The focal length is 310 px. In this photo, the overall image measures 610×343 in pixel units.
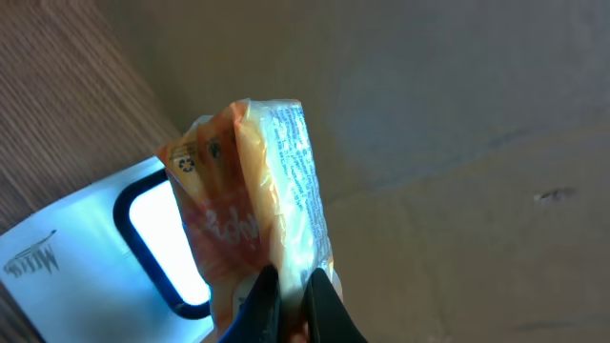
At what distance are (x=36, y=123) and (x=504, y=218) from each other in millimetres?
292

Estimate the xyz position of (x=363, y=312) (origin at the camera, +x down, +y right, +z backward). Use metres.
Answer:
(0.126, 0.054, -0.271)

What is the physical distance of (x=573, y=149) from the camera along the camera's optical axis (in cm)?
17.2

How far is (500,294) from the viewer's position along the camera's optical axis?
21.8cm

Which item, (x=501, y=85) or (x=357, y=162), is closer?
(x=501, y=85)

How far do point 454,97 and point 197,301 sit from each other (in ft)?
0.589

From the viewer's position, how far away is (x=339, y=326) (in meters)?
0.062

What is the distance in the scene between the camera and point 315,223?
98mm

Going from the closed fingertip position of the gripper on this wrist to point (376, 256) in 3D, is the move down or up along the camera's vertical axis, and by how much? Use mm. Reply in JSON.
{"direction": "down", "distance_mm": 34}

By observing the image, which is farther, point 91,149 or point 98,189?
point 91,149

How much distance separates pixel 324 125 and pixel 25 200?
0.180 m

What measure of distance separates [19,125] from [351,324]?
207 millimetres

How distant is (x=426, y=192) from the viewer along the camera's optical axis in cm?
21.2

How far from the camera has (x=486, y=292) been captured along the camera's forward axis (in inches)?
8.69

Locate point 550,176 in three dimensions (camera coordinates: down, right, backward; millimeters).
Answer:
(4, 146, -180)

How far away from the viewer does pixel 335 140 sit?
0.225m

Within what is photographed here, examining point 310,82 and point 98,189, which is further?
point 310,82

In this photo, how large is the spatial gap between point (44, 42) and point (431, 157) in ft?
0.864

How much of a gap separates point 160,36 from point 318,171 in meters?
0.172

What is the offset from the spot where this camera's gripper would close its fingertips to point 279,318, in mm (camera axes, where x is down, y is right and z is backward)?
(-4, -5, 30)

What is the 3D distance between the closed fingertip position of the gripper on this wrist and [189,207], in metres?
0.043

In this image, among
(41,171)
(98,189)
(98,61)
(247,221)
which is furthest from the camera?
(98,61)

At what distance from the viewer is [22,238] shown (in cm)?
12.5

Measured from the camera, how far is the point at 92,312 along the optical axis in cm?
12.7

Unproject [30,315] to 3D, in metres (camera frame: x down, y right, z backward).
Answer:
(0.064, -0.119, -0.135)

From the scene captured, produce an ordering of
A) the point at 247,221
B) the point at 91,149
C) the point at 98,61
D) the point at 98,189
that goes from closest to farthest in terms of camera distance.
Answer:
the point at 247,221
the point at 98,189
the point at 91,149
the point at 98,61

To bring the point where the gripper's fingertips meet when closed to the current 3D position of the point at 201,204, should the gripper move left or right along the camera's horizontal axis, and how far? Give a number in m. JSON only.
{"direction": "left", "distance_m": 0.032}
